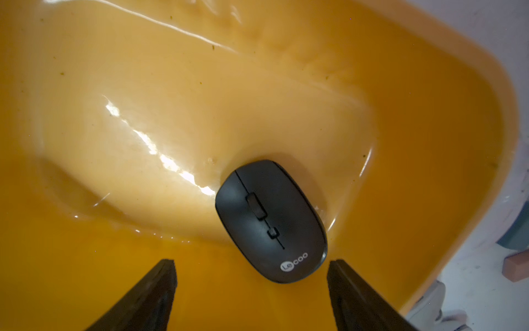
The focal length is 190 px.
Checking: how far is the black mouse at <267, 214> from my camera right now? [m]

0.125 m.

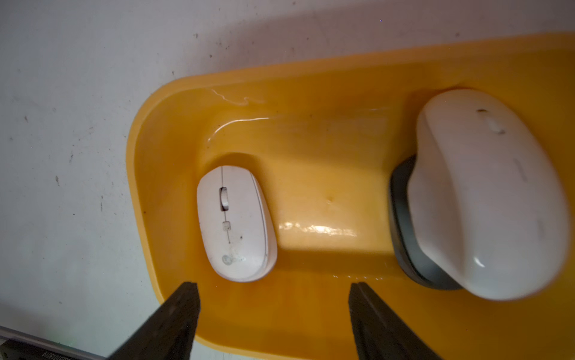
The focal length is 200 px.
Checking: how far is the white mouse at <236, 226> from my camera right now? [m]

0.159 m.

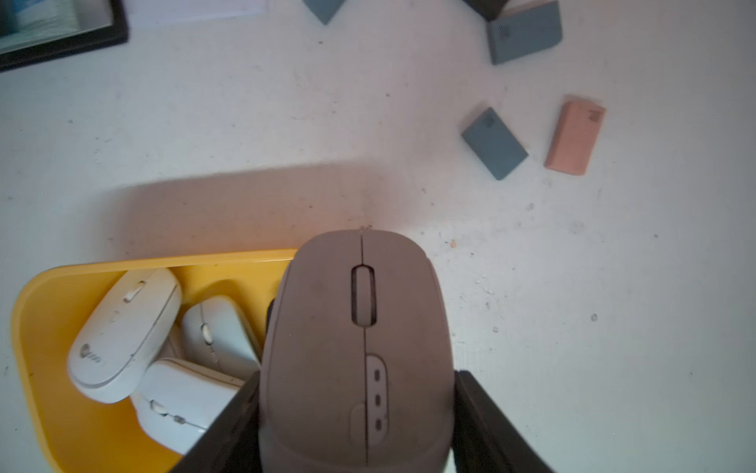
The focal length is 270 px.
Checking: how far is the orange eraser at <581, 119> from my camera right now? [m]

0.198 m.

